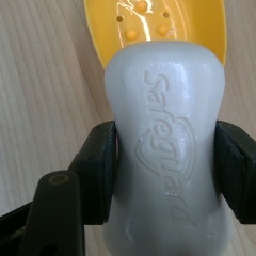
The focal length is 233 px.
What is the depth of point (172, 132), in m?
0.079
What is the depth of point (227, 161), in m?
0.080
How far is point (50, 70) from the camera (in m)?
0.168
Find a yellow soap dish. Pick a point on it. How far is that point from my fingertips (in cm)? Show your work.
Where the fingertips would meet: at (164, 141), depth ≈ 11.2 cm
Yellow soap dish: at (155, 27), depth ≈ 14.7 cm
Ahead = object depth - fingertip depth = 14.7 - 11.2 = 3.5 cm
Right of the fingertips ≈ -0.3 cm
Down from the fingertips ≈ -7.0 cm
Distance = sqrt(ahead^2 + right^2 + down^2) = sqrt(3.5^2 + (-0.3)^2 + (-7.0)^2) = 7.8 cm
